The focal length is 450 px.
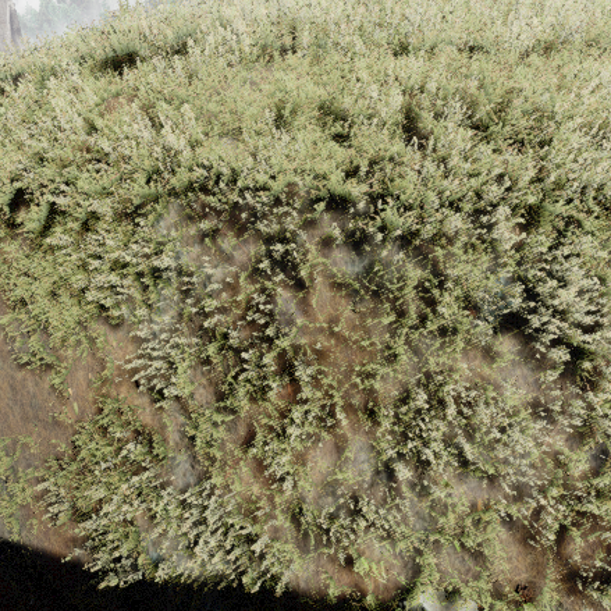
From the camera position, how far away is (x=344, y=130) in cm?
269

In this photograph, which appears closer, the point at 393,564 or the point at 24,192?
the point at 393,564

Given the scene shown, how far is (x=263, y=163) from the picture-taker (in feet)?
8.46

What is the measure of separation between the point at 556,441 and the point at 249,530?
1.70 m

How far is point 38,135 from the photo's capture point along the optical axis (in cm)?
262

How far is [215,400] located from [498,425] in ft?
5.21

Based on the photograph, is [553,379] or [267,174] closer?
[553,379]

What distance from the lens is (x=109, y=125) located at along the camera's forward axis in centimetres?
266

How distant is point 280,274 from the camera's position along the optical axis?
8.13 ft

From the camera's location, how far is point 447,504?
8.00ft

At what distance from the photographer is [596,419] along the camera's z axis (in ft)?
7.93

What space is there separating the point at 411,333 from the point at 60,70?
3070 millimetres

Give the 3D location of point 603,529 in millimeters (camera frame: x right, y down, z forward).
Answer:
(1444, 1103, 2342)

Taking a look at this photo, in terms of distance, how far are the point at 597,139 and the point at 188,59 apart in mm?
2479

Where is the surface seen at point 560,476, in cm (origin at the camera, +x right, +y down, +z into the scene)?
(126, 86, 238)

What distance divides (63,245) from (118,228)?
1.64ft

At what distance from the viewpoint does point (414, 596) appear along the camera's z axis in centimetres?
233

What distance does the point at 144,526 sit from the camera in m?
2.69

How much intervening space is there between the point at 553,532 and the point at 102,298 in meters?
2.73

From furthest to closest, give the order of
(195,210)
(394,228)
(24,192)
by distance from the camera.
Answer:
(24,192)
(195,210)
(394,228)

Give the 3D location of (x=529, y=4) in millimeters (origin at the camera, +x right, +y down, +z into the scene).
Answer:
(1488, -2021, 3250)

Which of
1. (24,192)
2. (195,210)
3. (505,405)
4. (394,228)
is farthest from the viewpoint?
(24,192)

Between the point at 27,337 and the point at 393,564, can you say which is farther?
the point at 27,337
